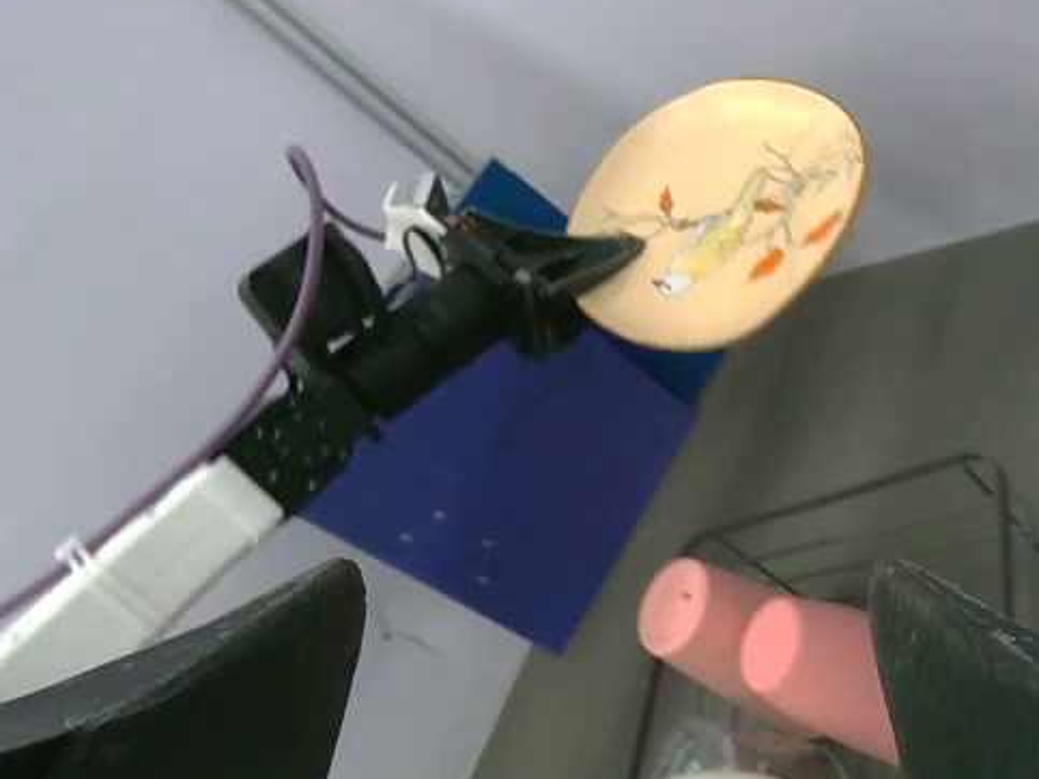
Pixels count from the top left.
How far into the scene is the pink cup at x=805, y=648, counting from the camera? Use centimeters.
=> approx. 43.4 cm
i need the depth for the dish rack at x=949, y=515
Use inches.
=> approx. 22.8 in
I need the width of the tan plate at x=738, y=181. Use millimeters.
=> approx. 197 mm
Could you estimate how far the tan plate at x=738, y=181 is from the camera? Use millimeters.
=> approx. 545 mm
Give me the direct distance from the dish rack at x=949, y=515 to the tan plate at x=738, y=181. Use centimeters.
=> approx. 26.6 cm
